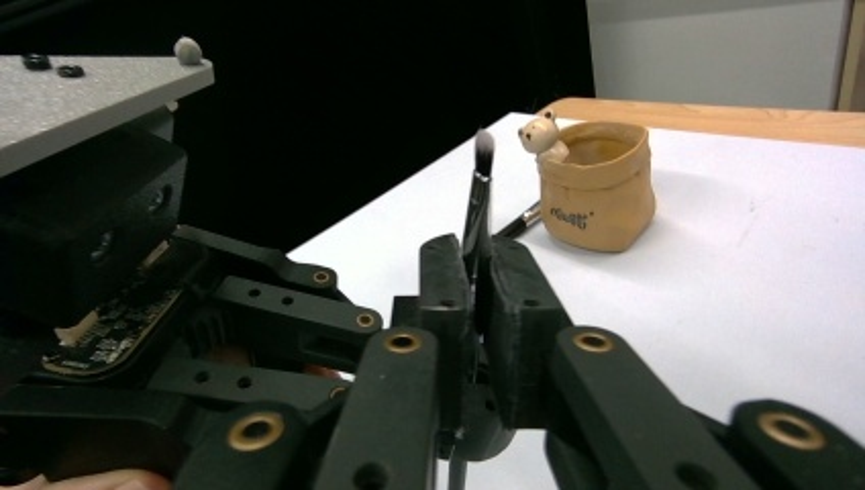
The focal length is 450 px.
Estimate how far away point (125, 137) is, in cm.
11.4
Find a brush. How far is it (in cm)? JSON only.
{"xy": [476, 235], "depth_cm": 10.5}
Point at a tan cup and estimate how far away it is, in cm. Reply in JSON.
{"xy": [596, 186], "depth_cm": 30.0}
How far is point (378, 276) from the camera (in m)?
0.412
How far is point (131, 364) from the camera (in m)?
0.101
